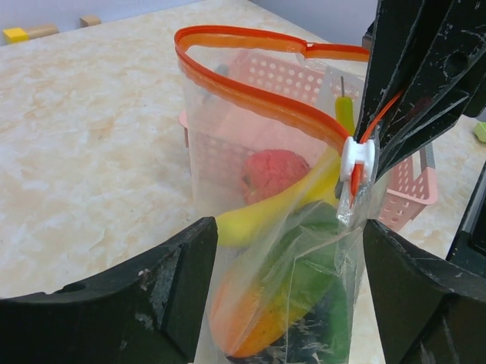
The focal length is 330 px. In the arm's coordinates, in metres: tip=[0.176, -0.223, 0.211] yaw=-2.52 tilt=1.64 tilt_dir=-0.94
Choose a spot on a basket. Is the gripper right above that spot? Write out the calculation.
Basket: pixel (410, 185)
Going straight down, the gripper lands at: (245, 362)
Gap right in the image ≈ 0.182 m
Gap up in the image ≈ 0.198 m
Image right, in the arm's axes = (cos(yaw), sin(yaw)) = (cos(-2.52), sin(-2.52)) = (-0.813, -0.582)
Image up, in the arm's axes = (-sin(yaw), cos(yaw)) = (0.582, -0.813)
Move = gap right × image right + gap up × image up = 0.182 × (-0.813, -0.582) + 0.198 × (0.582, -0.813) = (-0.033, -0.267) m
New position = tip + move = (0.176, -0.223) + (-0.033, -0.267) = (0.143, -0.490) m
Length of the move = √((-0.033)² + (-0.267)²) = 0.269 m
Lined up (within 0.02 m)? 0.269 ≥ 0.02, so no
